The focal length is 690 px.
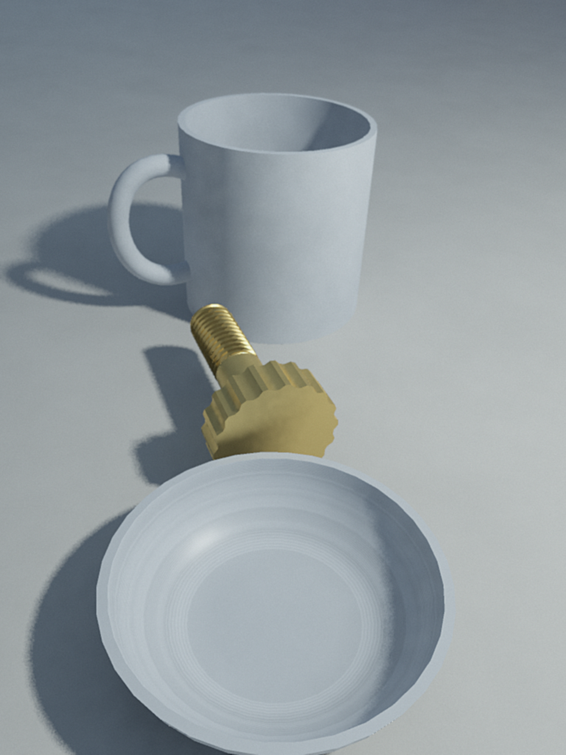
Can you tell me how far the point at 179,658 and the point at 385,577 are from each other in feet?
0.222

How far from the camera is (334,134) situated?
355mm

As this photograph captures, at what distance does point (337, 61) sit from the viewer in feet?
2.694

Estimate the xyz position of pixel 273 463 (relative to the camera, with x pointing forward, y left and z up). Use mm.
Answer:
(238, 3, -29)

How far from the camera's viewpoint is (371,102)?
68.6 centimetres

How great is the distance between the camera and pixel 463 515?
0.836 ft

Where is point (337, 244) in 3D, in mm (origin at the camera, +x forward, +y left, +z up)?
(319, -25, 61)

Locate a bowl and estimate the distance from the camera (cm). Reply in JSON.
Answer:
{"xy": [275, 604], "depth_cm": 21.6}

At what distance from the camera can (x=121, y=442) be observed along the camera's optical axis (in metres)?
0.279

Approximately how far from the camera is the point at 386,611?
212 millimetres

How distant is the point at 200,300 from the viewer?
1.128 ft

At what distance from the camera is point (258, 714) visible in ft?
0.614

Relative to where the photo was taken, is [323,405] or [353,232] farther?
[353,232]

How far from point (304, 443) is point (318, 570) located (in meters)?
0.048

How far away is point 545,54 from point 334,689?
0.922m

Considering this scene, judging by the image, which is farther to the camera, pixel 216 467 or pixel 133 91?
pixel 133 91

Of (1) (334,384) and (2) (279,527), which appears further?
(1) (334,384)

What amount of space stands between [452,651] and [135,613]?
0.096m
